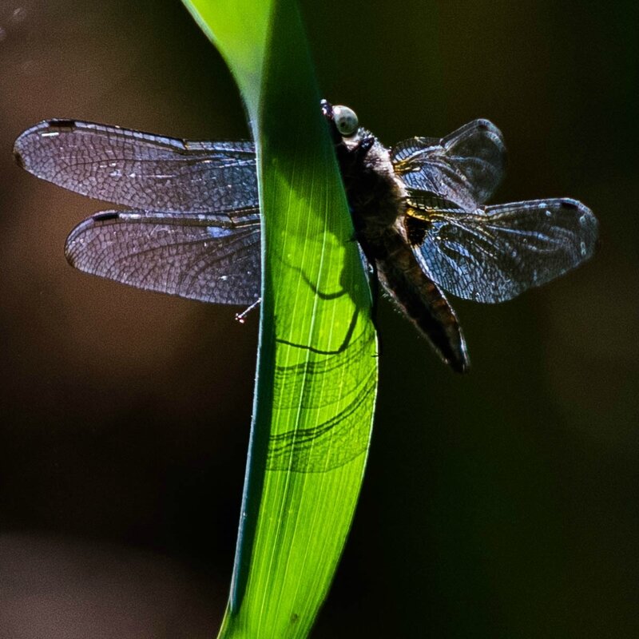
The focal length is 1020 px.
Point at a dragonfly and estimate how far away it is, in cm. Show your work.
Pixel: (381, 192)
Endpoints: (17, 160), (593, 244)
Size in the image = sqrt((593 - 17)^2 + (244 - 160)^2) = 582 px
True size: about 6.8 cm
Distance = focal length * true size / size in the image = 1020 * 6.8 / 582 = 11.9 cm
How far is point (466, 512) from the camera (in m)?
0.157
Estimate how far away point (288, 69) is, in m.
0.077
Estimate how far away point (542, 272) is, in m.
0.130
